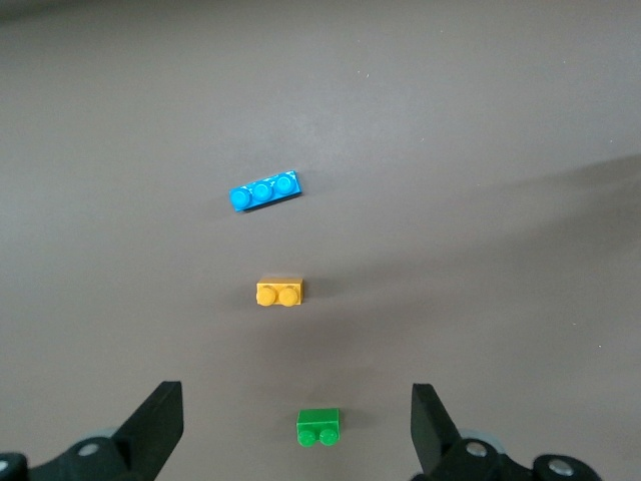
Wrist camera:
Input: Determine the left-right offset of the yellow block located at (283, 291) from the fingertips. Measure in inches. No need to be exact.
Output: 2 in to the left
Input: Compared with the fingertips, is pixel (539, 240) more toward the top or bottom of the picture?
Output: top
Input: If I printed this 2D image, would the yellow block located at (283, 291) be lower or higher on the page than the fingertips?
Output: higher
